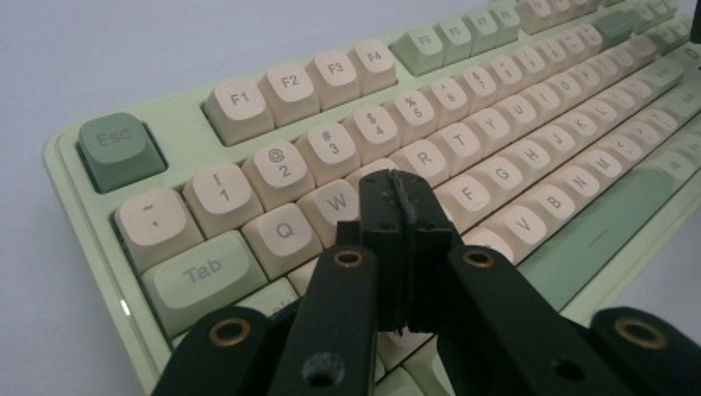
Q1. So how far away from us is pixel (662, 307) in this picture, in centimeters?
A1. Maybe 15.8 cm.

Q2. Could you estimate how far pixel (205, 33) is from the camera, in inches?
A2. Approximately 7.4 in.

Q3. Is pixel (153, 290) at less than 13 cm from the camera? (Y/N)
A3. Y.

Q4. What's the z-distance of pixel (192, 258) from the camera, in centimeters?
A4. About 9.4 cm from the camera.

